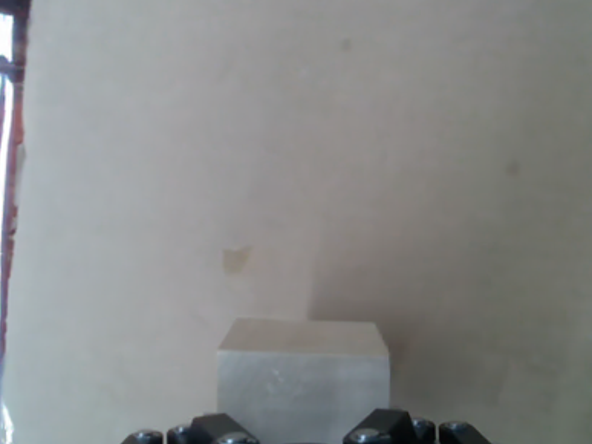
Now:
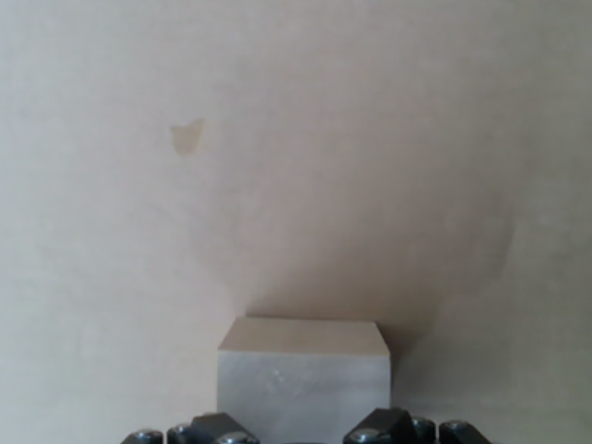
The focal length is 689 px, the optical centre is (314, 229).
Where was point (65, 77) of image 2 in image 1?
[140, 202]
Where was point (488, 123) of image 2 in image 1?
[490, 272]
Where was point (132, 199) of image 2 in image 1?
[180, 310]
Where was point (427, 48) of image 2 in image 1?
[443, 206]
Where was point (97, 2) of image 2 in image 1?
[177, 145]
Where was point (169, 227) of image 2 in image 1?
[208, 337]
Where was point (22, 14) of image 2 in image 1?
[113, 149]
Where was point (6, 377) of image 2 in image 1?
out of view
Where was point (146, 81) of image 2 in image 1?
[207, 212]
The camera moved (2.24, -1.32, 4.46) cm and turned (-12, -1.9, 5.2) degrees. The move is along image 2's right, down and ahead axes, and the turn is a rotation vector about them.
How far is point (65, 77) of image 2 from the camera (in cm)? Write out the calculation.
In image 1: (140, 202)
Lens distortion: small
Without the rotation = (140, 202) rotated by (12, 1.9, -5.2) degrees = (151, 71)
Shift in x = 151 − 65 = 86 px
Pixels from centre = 151 − 314 = -163 px
Depth = (focal length × move right − pixels from centre × move ahead) / shift = (689 × 2.24 − (-163) × 4.46) / 86 = (1543.36 − (-726.98)) / 86 = 2270.34 / 86 = 26.4 cm
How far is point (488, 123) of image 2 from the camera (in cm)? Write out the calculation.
In image 1: (490, 272)
Lens distortion: small
Without the rotation = (490, 272) rotated by (12, 1.9, -5.2) degrees = (513, 109)
Shift in x = 513 − 488 = 25 px
Pixels from centre = 513 − 314 = 199 px
Depth = (focal length × move right − pixels from centre × move ahead) / shift = (689 × 2.24 − 199 × 4.46) / 25 = (1543.36 − 887.54) / 25 = 655.82 / 25 = 26.2 cm
